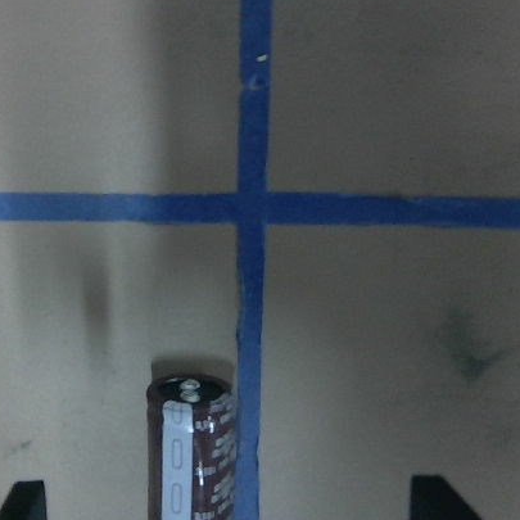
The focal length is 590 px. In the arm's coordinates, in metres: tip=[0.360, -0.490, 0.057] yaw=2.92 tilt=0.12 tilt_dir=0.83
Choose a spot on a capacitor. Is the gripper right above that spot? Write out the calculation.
Capacitor: pixel (193, 461)
Where the gripper would land: (221, 427)
Gap right in the picture ~ -0.009 m
Gap up in the picture ~ -0.010 m
Picture right, in the arm's axes = (cos(yaw), sin(yaw)) = (cos(2.92), sin(2.92)) = (-0.976, 0.220)
Picture up, in the arm's axes = (-sin(yaw), cos(yaw)) = (-0.220, -0.976)
Move = gap right * picture right + gap up * picture up = -0.009 * (-0.976, 0.220) + (-0.010) * (-0.220, -0.976) = (0.011, 0.008) m
Target = tip + move = (0.360, -0.490) + (0.011, 0.008) = (0.371, -0.482) m
Length of the move = sqrt(0.011**2 + 0.008**2) = 0.014 m
Lined up (within 0.02 m)? 0.014 < 0.02, so yes
